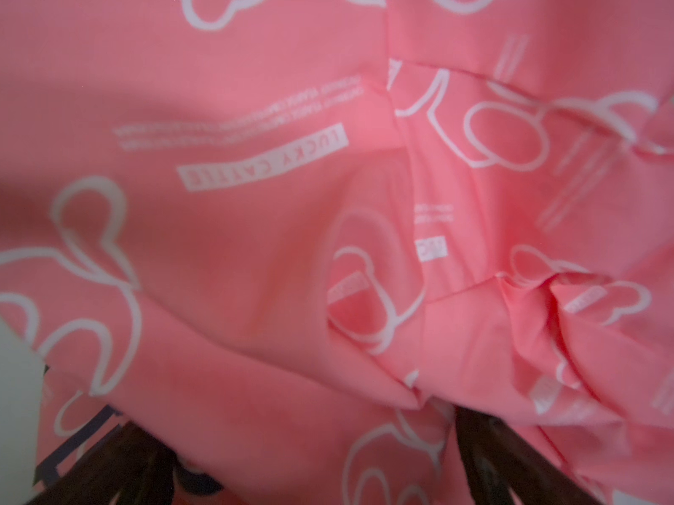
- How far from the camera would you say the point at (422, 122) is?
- around 8.4 cm
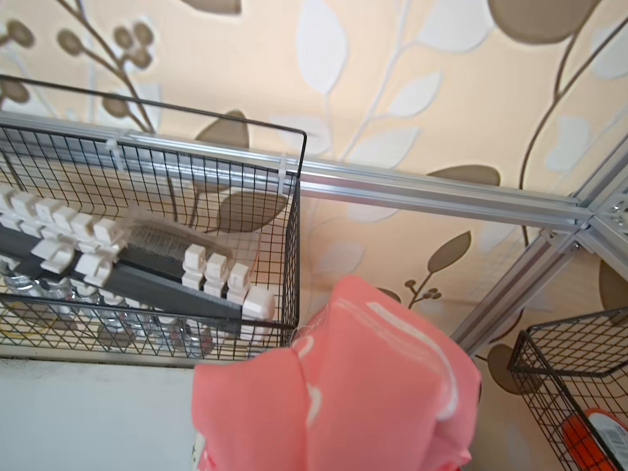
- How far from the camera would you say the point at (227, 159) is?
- around 28.5 cm
